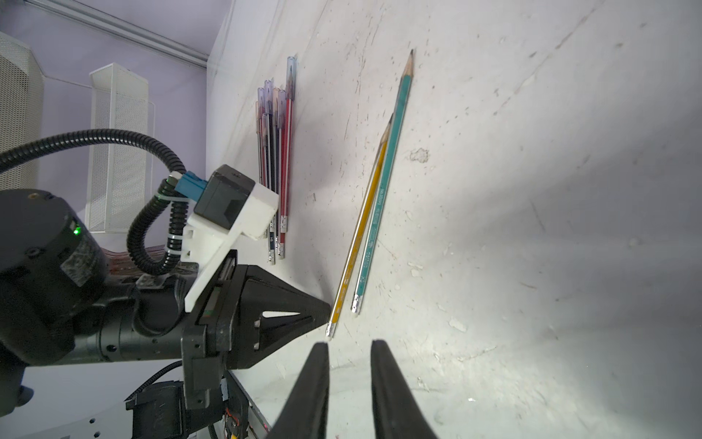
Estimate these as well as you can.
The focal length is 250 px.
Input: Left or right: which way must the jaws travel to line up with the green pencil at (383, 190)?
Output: right
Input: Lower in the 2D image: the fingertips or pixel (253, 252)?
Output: the fingertips
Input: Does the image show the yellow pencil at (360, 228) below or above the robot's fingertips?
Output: above
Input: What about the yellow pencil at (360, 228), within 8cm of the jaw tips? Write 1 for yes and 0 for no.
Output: 0
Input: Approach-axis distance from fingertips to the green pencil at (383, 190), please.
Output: 10.6cm
